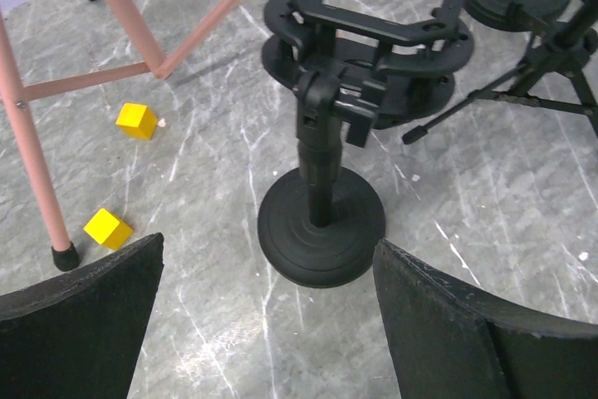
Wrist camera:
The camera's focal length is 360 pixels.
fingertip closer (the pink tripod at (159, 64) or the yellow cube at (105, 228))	the yellow cube
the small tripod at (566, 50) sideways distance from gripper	right by 20.2 cm
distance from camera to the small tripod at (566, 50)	24.7 cm
